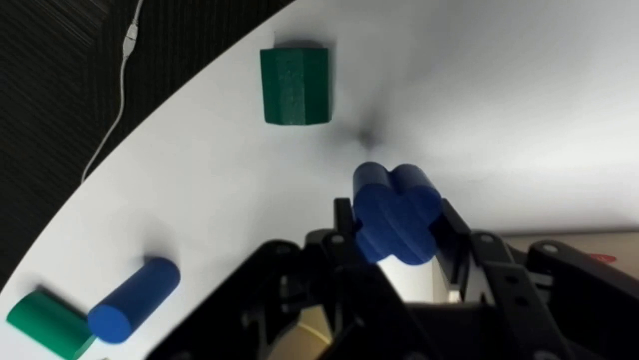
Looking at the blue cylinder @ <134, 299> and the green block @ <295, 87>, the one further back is the blue cylinder.
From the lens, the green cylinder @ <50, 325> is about 289 millimetres away.
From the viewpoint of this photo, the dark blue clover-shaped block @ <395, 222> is 148 millimetres away.
